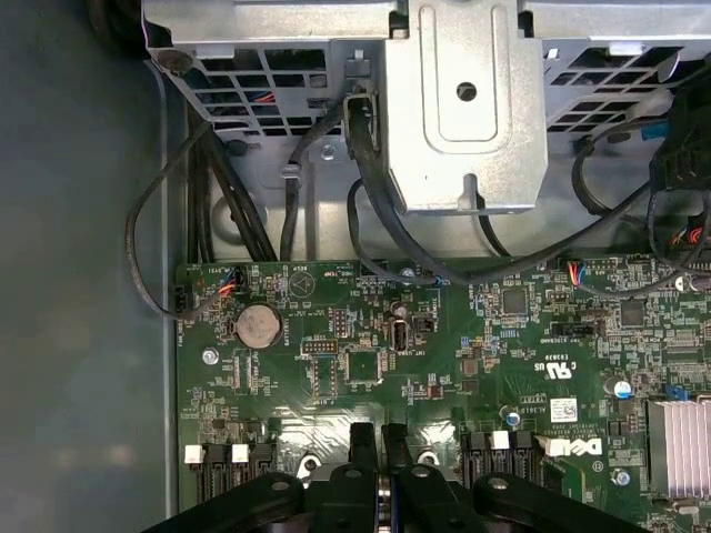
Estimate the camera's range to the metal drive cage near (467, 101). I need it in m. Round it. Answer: Roughly 0.13 metres.
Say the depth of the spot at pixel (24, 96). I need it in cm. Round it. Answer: Roughly 12 centimetres.
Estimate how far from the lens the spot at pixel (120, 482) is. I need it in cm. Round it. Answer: Roughly 16 centimetres.
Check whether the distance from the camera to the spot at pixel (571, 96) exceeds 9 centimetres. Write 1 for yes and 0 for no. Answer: 1
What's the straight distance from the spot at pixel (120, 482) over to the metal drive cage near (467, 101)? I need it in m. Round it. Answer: Roughly 0.18 metres.
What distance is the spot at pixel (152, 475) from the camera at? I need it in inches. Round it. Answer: Roughly 7 inches.
